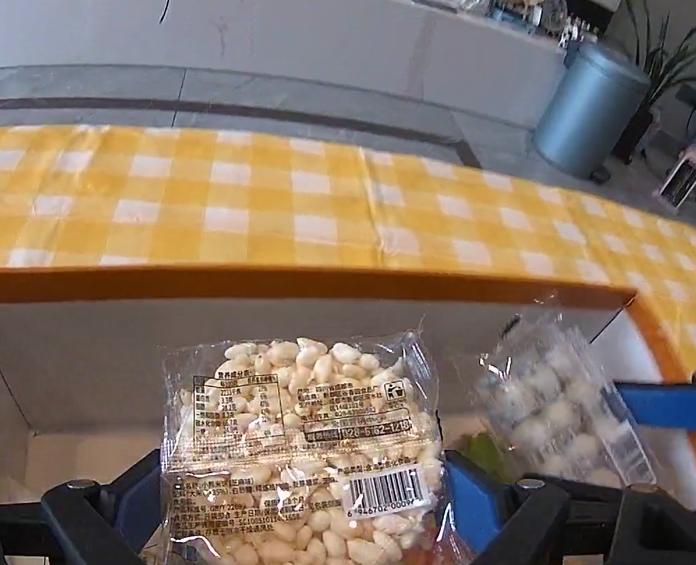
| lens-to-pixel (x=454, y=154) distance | 135 cm |
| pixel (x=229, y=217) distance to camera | 35 cm |
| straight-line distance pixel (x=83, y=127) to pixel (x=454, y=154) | 111 cm |
